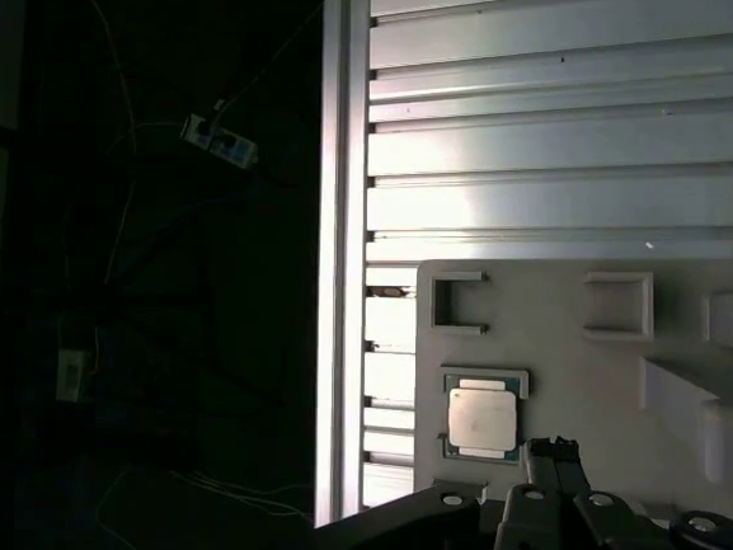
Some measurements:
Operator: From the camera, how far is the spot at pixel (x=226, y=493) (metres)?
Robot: about 1.301 metres
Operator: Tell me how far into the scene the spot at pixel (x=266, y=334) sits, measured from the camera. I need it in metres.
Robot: about 1.265 metres
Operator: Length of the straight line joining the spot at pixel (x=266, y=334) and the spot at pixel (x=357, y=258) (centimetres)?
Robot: about 94.3 centimetres
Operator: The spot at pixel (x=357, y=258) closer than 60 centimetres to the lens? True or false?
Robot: true
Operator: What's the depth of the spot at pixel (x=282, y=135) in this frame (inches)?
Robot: about 49.9 inches
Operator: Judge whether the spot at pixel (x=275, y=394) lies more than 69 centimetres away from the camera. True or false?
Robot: true
